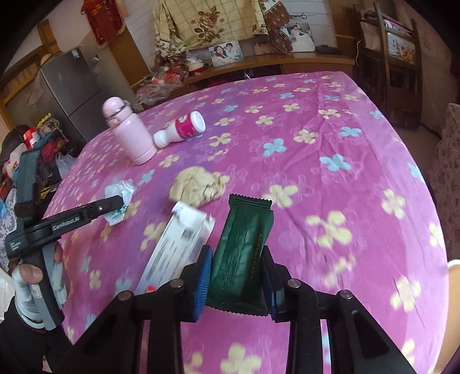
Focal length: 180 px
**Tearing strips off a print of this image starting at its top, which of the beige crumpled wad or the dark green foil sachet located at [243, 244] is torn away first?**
the beige crumpled wad

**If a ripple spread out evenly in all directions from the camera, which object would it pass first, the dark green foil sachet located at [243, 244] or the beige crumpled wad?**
the dark green foil sachet

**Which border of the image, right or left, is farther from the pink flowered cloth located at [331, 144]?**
left

